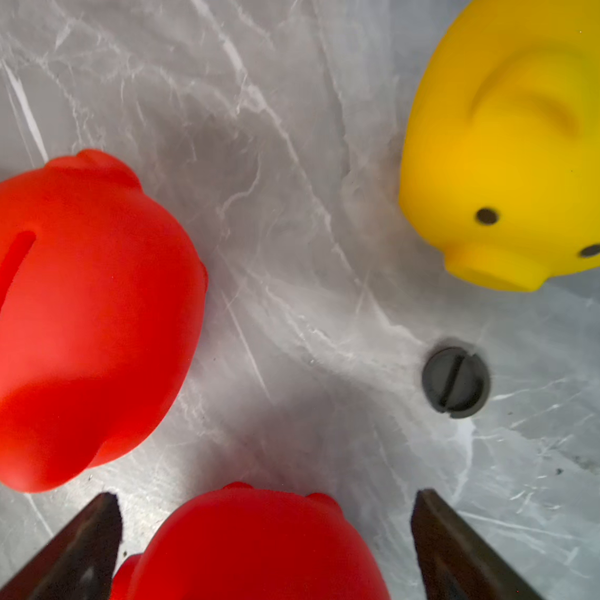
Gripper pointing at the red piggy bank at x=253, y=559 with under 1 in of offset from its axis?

no

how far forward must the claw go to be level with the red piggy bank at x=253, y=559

Still 1.3 cm.

